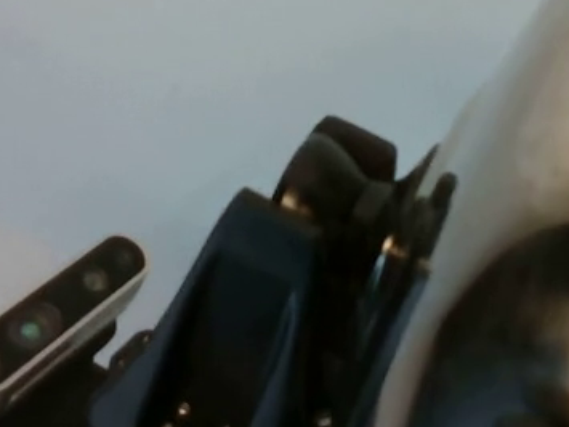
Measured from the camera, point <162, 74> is 83.8 cm away.
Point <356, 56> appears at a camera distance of 73.9 cm.
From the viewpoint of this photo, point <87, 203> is 114.2 cm away.
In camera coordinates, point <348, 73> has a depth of 76.2 cm.
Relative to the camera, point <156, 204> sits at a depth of 108.9 cm.
